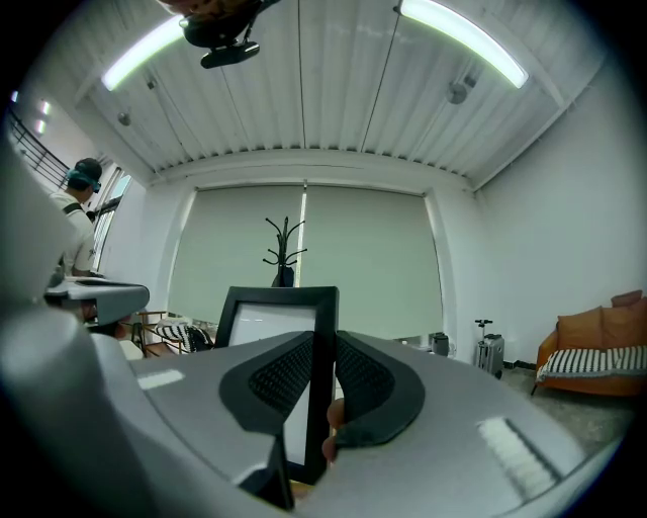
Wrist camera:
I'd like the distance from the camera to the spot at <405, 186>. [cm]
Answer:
188.6
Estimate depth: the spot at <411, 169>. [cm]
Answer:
173.8
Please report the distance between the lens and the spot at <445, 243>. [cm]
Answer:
160.4
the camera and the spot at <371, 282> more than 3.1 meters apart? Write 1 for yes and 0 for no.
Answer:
0
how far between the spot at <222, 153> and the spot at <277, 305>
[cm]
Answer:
257.5
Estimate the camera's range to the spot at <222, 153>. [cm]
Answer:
166.7
